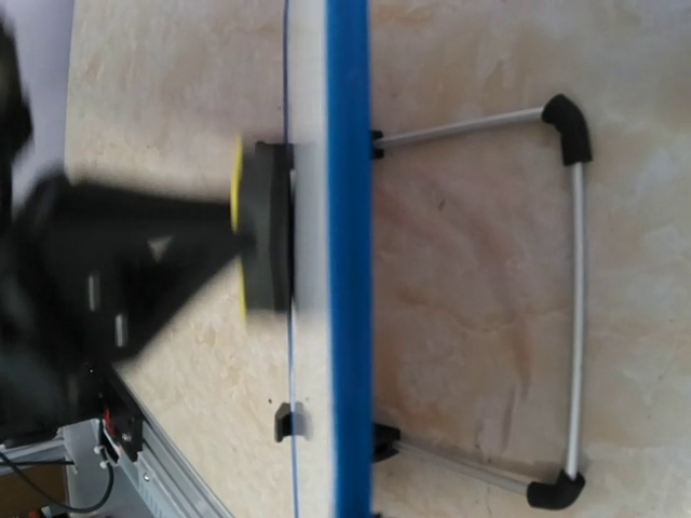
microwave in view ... No.
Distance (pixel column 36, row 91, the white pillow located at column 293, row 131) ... White pillow not found.
